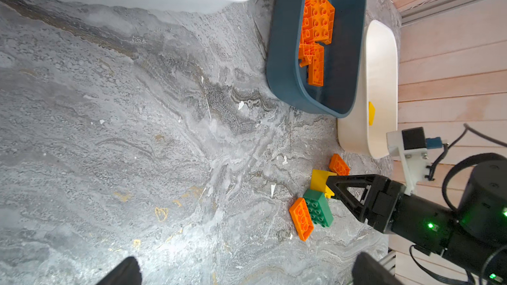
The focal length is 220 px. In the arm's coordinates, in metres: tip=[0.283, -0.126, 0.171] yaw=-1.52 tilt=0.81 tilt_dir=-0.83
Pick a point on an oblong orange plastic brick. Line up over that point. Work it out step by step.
Oblong orange plastic brick: at (298, 209)
Going straight down, the gripper lands at: (141, 199)
Error right in the image ≈ 0.239 m
Error up in the image ≈ -0.050 m
Image right, in the arm's axes = (cos(yaw), sin(yaw)) = (cos(-1.52), sin(-1.52)) = (0.051, -0.999)
Image up, in the arm's axes = (-sin(yaw), cos(yaw)) = (0.999, 0.051)
Move = error right · image right + error up · image up = 0.239 · (0.051, -0.999) + (-0.050) · (0.999, 0.051) = (-0.038, -0.241) m
Target = tip + move = (0.283, -0.126) + (-0.038, -0.241) = (0.245, -0.367) m
Distance to move = √((-0.038)² + (-0.241)²) = 0.244 m
Lined up before the move (within 0.02 m)? 0.244 ≥ 0.02, so no
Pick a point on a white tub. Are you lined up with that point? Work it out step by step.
White tub: at (361, 138)
Going straight down, the gripper lands at: (141, 199)
Error right in the image ≈ 0.371 m
Error up in the image ≈ 0.062 m
Image right, in the arm's axes = (cos(yaw), sin(yaw)) = (cos(-1.52), sin(-1.52)) = (0.051, -0.999)
Image up, in the arm's axes = (-sin(yaw), cos(yaw)) = (0.999, 0.051)
Move = error right · image right + error up · image up = 0.371 · (0.051, -0.999) + 0.062 · (0.999, 0.051) = (0.081, -0.367) m
Target = tip + move = (0.283, -0.126) + (0.081, -0.367) = (0.364, -0.493) m
Distance to move = √(0.081² + (-0.367)²) = 0.376 m
Lined up (within 0.02 m)? 0.376 ≥ 0.02, so no
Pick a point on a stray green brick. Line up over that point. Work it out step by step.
Stray green brick: at (318, 205)
Going straight down, the gripper lands at: (141, 199)
Error right in the image ≈ 0.272 m
Error up in the image ≈ -0.046 m
Image right, in the arm's axes = (cos(yaw), sin(yaw)) = (cos(-1.52), sin(-1.52)) = (0.051, -0.999)
Image up, in the arm's axes = (-sin(yaw), cos(yaw)) = (0.999, 0.051)
Move = error right · image right + error up · image up = 0.272 · (0.051, -0.999) + (-0.046) · (0.999, 0.051) = (-0.032, -0.274) m
Target = tip + move = (0.283, -0.126) + (-0.032, -0.274) = (0.251, -0.400) m
Distance to move = √((-0.032)² + (-0.274)²) = 0.276 m
Lined up before the move (within 0.02 m)? 0.276 ≥ 0.02, so no
